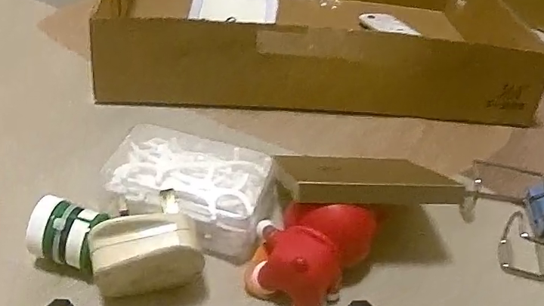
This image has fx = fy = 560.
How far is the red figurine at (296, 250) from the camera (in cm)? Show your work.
True span ≈ 4.3 cm
Opposite edges: (260, 239), (348, 267)
Apparent span = sqrt((348 - 260)^2 + (267 - 239)^2) = 92 px
Depth = focal length * true span / apparent span = 560 * 4.3 / 92 = 26.2 cm
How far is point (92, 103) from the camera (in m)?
0.376
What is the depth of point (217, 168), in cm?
28.9
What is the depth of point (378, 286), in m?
0.269
